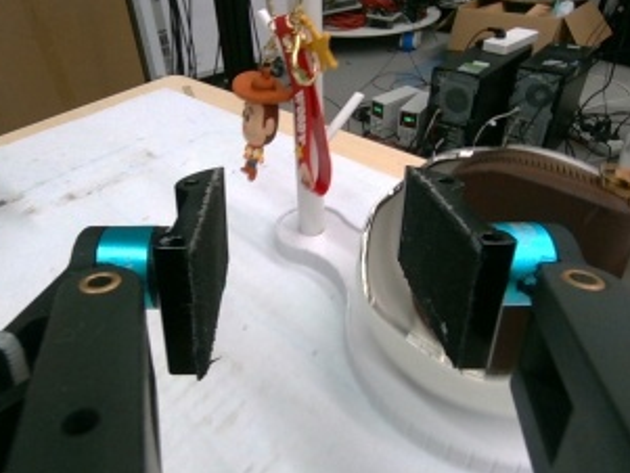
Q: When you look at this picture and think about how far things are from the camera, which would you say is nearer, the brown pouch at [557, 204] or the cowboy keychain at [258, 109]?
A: The brown pouch
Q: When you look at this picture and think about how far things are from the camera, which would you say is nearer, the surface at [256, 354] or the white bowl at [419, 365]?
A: The white bowl at [419, 365]
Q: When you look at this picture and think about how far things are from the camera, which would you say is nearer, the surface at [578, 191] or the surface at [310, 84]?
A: The surface at [578, 191]
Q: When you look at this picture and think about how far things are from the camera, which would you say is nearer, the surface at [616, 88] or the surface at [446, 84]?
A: The surface at [446, 84]
